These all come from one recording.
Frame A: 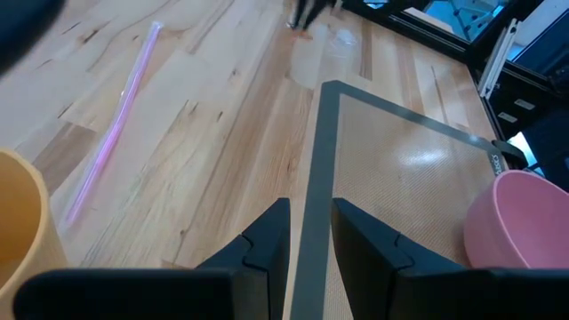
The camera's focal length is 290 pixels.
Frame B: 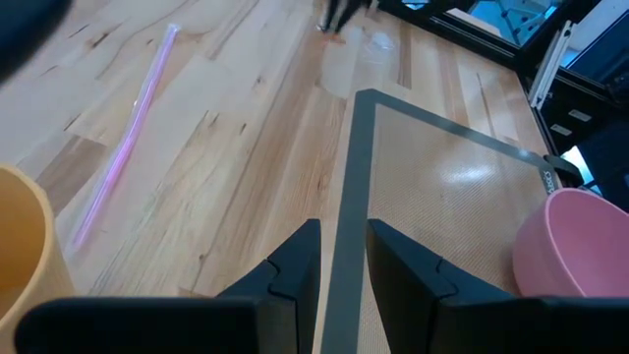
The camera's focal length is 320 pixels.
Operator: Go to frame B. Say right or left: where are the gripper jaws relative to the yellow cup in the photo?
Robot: right
